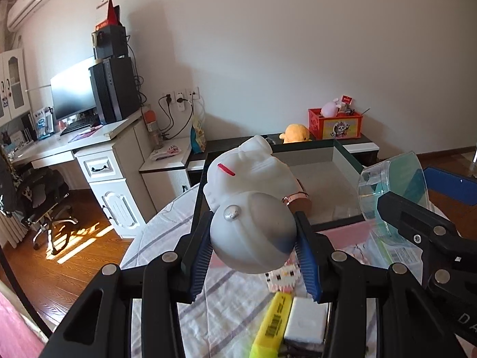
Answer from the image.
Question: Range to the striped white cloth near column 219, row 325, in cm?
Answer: 17.9 cm

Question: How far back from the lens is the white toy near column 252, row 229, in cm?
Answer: 8.4 cm

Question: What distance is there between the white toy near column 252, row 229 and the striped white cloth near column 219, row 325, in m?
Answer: 0.183 m

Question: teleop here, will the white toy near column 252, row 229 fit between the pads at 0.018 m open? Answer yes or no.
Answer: no

